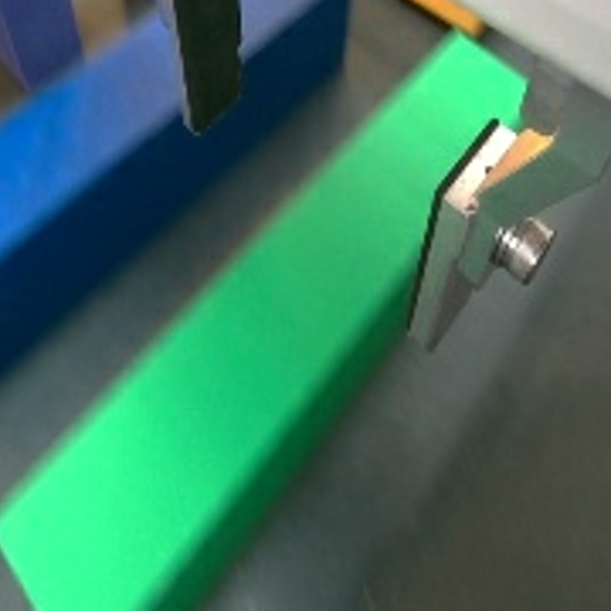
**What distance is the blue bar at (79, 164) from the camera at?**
16.6cm

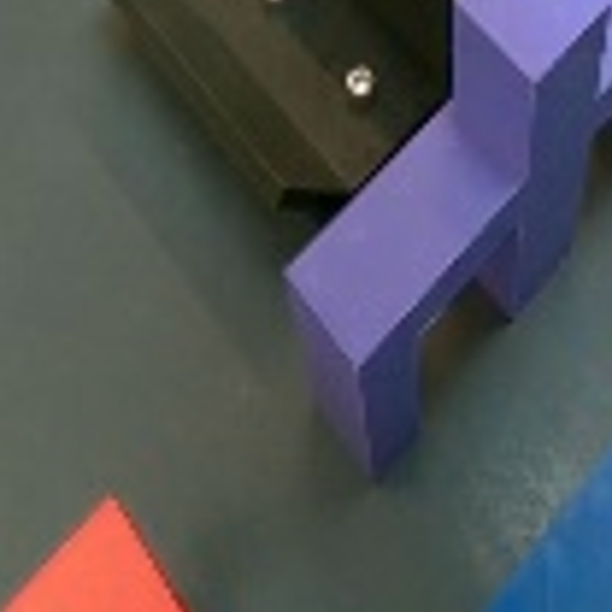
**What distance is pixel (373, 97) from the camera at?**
34.4cm

